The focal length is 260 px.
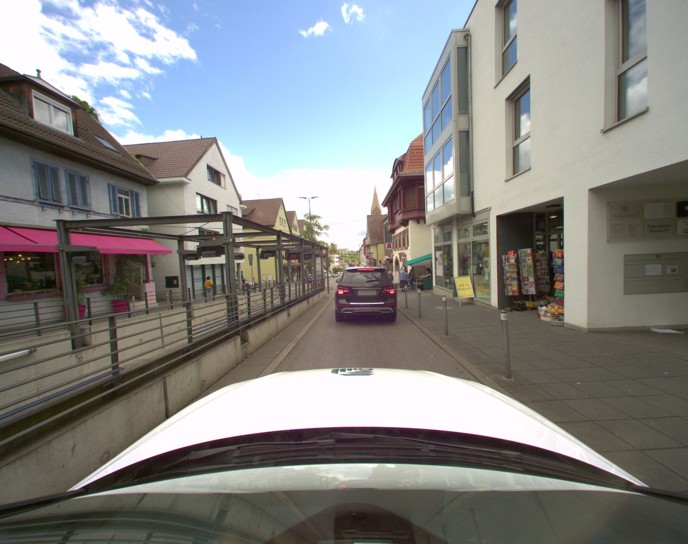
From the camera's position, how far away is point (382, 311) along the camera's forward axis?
743 centimetres

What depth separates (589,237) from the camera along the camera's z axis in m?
5.30

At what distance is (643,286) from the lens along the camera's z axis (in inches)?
210

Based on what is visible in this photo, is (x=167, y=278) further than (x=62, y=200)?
Yes

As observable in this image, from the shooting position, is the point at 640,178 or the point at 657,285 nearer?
the point at 640,178

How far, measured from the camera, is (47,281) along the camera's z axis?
34.7 ft

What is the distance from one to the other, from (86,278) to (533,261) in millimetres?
19004

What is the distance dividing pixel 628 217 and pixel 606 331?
7.67 feet

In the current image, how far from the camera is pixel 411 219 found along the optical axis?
2099cm

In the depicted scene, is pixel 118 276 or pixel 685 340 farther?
pixel 118 276

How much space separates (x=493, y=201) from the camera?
28.2 ft

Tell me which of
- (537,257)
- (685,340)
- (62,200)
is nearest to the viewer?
(685,340)

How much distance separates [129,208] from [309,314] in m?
12.4

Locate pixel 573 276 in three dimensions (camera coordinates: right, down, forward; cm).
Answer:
(492, 12, 564)

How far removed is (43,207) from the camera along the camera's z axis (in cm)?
1011

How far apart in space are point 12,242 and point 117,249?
11.3 ft

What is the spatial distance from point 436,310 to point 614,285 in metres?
4.88

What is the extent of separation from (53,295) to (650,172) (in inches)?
705

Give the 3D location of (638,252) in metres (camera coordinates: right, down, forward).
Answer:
(5.98, -0.37, 5.31)

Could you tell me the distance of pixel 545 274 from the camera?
322 inches

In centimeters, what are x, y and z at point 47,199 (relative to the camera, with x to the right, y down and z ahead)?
(-1195, -276, 1020)

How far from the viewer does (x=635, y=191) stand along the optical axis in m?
5.25

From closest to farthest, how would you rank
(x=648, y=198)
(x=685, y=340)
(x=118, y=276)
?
(x=685, y=340)
(x=648, y=198)
(x=118, y=276)
